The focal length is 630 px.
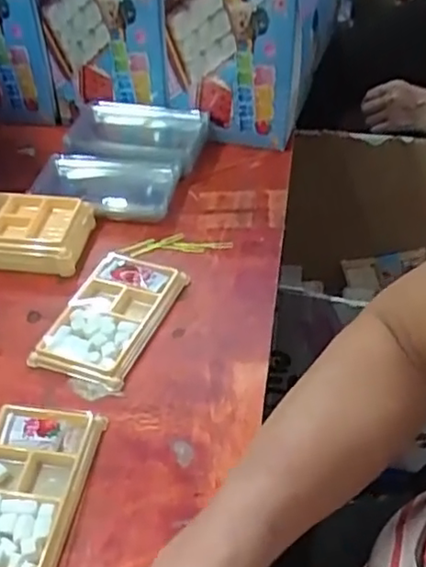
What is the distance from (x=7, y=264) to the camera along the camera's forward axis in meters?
0.57

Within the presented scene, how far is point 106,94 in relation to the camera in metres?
0.73

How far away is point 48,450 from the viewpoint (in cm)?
41.3

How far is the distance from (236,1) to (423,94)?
487 mm

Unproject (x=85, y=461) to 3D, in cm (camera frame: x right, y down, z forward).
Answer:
(-8.5, 11.9, 40.5)

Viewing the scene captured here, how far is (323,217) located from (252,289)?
22.88 inches

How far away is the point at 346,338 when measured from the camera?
14.76 inches

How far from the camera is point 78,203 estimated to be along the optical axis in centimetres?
59.6

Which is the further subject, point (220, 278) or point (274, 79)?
point (274, 79)

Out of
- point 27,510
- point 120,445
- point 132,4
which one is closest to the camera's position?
point 27,510

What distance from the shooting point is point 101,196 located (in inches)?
27.31

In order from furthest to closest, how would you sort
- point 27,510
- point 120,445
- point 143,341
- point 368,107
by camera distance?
point 368,107 > point 143,341 > point 120,445 > point 27,510

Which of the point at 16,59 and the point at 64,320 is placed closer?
the point at 64,320

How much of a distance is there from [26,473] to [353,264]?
797 mm

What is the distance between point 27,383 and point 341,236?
768 mm

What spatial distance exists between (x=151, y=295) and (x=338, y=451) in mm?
250

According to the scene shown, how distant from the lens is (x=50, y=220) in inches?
23.72

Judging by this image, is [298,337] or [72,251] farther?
[298,337]

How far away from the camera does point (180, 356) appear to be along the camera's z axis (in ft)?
1.62

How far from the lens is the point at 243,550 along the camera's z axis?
0.28m

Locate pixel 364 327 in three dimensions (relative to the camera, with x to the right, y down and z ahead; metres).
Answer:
(0.088, 0.027, 0.373)

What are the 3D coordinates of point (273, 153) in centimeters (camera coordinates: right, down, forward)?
(6.4, -13.8, 72.0)

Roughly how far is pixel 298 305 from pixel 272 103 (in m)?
0.22
